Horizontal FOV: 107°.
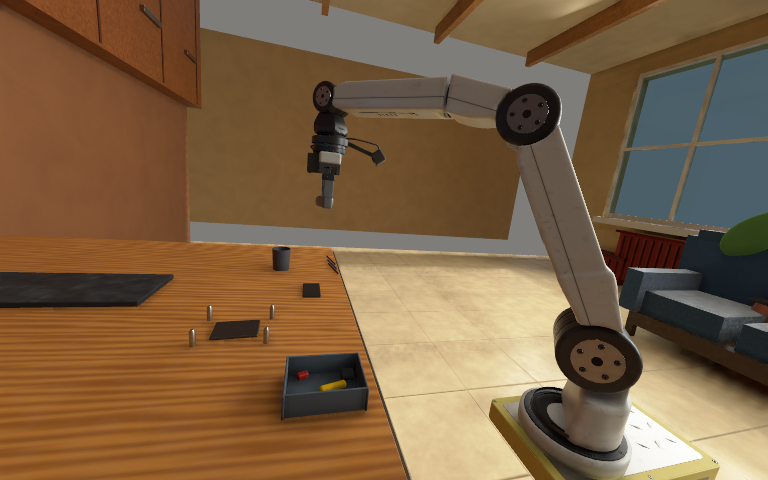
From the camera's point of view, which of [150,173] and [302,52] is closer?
[150,173]

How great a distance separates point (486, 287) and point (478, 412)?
260.4 cm

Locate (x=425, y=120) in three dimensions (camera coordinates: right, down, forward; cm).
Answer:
(107.9, -310.8, 749.2)

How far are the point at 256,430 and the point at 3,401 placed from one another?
501 mm

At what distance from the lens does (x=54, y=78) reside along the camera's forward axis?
2101mm

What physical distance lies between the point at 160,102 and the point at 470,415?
471.8cm

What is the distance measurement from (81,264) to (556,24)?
6.23m

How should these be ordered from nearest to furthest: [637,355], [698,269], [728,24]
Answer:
[637,355] < [698,269] < [728,24]

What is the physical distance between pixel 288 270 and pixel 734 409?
3.29 m

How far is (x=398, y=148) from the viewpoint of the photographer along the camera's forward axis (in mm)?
7473

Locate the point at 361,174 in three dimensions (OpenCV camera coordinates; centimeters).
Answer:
(-57.6, -167.8, 737.8)

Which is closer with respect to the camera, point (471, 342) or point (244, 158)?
point (471, 342)

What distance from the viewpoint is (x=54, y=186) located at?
2.15 meters

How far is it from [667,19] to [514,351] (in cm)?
527.2

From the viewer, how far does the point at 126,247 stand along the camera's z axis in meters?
1.58

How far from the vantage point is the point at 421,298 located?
354.3 centimetres

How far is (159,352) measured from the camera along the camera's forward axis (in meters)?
0.76

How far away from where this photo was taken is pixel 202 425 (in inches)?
22.00

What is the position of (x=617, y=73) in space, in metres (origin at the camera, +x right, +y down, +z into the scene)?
(4.525, -3.227, 5.582)

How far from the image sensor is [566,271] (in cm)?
35.9

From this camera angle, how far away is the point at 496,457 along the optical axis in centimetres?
151.1

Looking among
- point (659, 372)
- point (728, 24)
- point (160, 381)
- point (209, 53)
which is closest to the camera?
point (160, 381)

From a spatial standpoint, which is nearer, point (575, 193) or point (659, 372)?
point (575, 193)
